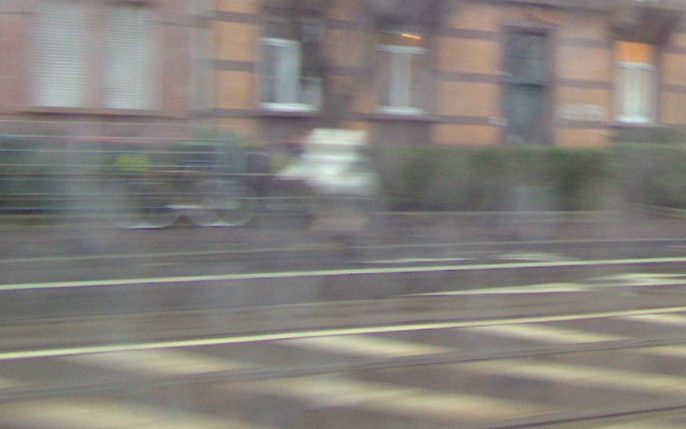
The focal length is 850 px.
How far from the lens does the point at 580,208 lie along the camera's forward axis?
14444mm

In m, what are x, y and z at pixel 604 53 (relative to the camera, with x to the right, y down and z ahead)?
(6.47, -3.82, 20.18)

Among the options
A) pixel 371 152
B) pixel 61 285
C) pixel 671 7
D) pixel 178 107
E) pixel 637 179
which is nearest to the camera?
pixel 371 152

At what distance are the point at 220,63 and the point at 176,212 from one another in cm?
540

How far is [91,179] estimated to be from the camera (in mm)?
13223

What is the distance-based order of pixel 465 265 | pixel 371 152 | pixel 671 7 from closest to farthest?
pixel 371 152 → pixel 465 265 → pixel 671 7

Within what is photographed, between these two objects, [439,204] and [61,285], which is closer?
[61,285]

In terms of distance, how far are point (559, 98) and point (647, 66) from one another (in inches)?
111

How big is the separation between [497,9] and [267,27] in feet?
17.5

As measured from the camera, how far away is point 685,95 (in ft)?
68.5

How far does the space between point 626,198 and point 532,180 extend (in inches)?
139

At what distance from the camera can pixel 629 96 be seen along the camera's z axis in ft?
68.0

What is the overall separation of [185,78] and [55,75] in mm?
2387

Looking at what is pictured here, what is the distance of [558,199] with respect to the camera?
582 inches

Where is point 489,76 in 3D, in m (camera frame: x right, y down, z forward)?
(3.43, -3.09, 19.44)

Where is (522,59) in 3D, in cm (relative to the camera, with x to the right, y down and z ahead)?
(465, -383, 2135)

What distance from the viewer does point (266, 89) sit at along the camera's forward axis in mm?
18380

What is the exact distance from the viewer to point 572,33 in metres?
19.9

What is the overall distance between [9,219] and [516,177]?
306 inches

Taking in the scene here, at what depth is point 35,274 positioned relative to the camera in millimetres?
13221

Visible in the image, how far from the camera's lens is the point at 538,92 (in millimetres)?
20056

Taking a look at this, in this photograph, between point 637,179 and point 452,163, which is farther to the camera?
point 637,179
